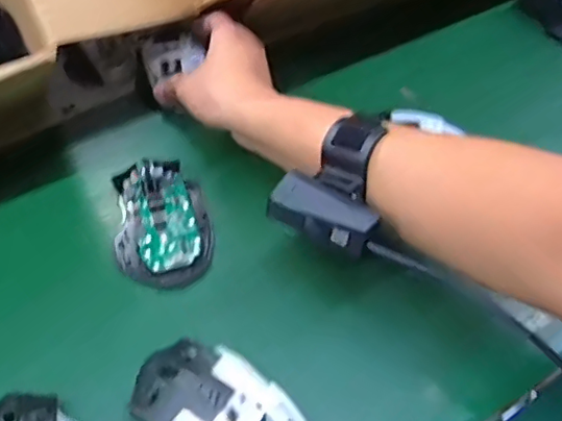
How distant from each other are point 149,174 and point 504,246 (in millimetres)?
257

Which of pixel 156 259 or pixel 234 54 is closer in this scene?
pixel 156 259

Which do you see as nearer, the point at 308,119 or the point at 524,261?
the point at 524,261

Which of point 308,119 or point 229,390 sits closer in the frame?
point 229,390

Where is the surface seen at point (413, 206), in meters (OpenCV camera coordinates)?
(0.083, -0.003, 0.385)

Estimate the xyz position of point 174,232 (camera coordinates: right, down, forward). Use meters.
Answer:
(-0.081, 0.016, 0.440)

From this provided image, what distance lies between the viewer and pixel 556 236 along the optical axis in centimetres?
33.6

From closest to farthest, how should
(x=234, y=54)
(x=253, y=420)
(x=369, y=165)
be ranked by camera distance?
(x=253, y=420) → (x=369, y=165) → (x=234, y=54)

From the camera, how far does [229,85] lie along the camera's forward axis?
0.454 metres

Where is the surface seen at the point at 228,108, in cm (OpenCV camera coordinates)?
(-4.1, -7.8, 44.6)

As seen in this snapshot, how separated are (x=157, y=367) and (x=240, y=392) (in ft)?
0.185

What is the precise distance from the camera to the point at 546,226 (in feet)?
1.112

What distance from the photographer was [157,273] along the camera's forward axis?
1.366 ft

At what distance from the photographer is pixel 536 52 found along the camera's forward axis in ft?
2.024

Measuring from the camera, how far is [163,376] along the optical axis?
0.355 m

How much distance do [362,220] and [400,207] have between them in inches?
1.17

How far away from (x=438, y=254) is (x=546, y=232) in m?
0.068

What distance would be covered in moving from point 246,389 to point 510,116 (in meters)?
0.460

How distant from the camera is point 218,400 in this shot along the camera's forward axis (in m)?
0.335

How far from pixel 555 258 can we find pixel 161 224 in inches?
10.38

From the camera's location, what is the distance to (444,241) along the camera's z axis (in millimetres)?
377

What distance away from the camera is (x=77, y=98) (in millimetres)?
565

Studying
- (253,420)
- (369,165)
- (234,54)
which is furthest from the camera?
(234,54)
